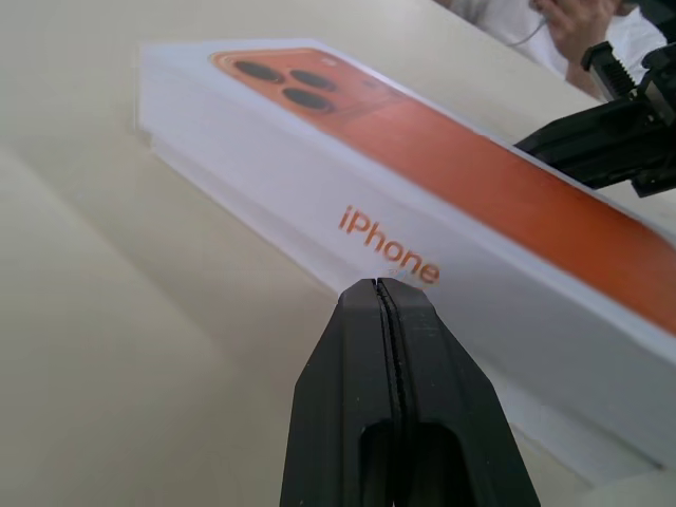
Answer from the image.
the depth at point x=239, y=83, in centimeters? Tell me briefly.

Point x=239, y=83 sits 11.6 centimeters from the camera.

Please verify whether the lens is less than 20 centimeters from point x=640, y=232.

yes

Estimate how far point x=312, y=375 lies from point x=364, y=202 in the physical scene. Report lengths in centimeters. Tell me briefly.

The distance separating point x=364, y=202 and point x=312, y=375 is roughly 4.8 centimeters.

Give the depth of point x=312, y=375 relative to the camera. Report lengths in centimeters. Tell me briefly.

The camera is separated from point x=312, y=375 by 6.8 centimeters.

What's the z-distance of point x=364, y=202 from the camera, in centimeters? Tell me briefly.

Point x=364, y=202 has a depth from the camera of 10.1 centimeters.

